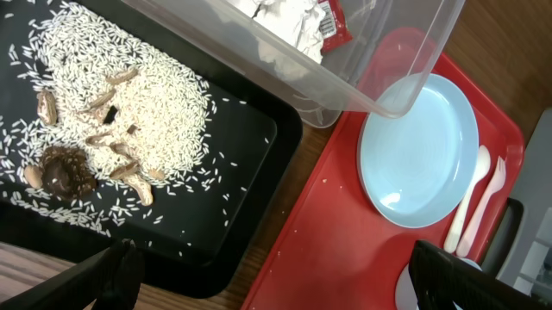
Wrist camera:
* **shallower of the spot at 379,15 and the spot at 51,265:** the spot at 51,265
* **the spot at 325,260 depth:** 32.2 cm
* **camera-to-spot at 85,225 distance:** 23.8 cm
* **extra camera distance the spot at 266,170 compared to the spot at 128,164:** 3.9 cm
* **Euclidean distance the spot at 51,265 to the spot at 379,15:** 39.7 cm
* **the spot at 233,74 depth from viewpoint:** 24.4 cm
